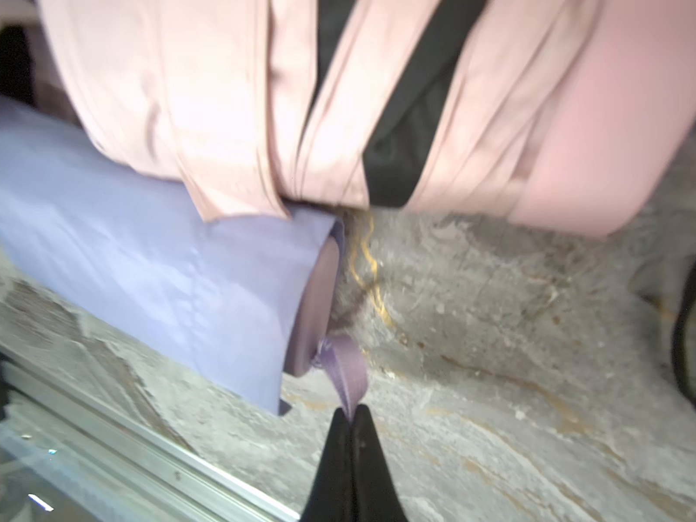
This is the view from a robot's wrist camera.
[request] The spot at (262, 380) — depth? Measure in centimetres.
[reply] Depth: 9.6 centimetres.
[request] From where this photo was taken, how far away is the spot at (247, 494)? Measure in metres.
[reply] I'd say 0.179 metres.
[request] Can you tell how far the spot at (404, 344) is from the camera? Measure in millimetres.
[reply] About 117 millimetres from the camera.
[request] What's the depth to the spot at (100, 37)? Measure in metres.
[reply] 0.077 metres.
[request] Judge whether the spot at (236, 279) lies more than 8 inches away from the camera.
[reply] no
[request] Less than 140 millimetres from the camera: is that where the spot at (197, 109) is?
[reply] yes
